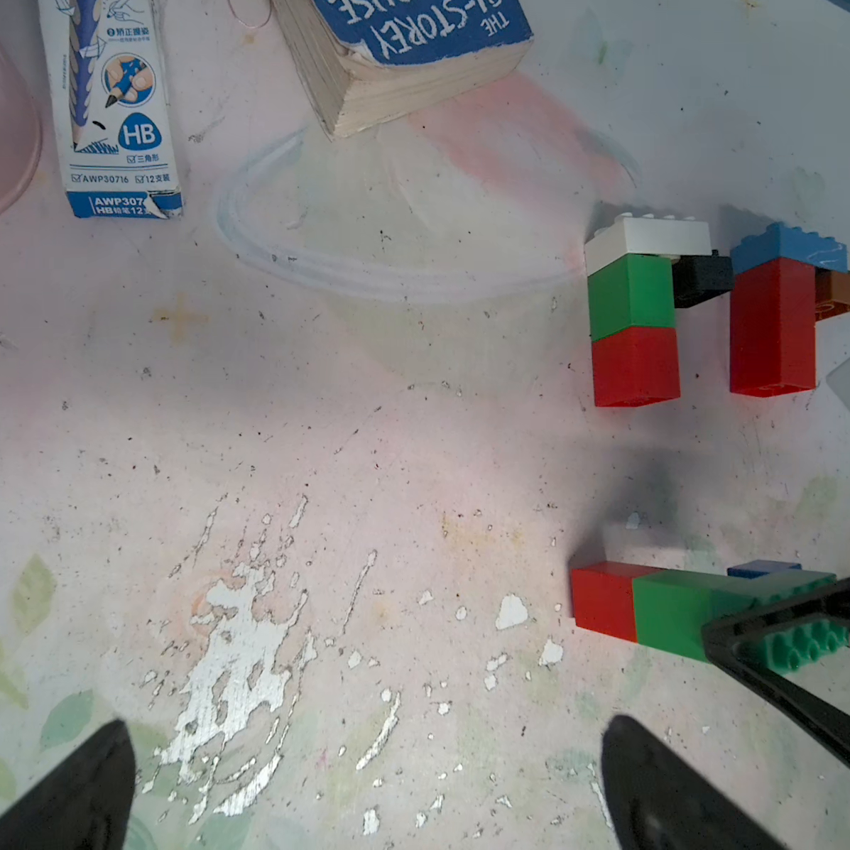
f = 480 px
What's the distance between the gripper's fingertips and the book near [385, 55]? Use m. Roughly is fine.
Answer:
Approximately 0.26 m.
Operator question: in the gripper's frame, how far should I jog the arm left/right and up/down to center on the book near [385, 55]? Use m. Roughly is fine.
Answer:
Right: 0.01 m; up: 0.14 m.
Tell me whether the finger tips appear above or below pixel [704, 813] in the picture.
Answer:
Above.
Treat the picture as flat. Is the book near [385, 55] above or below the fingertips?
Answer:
Above.
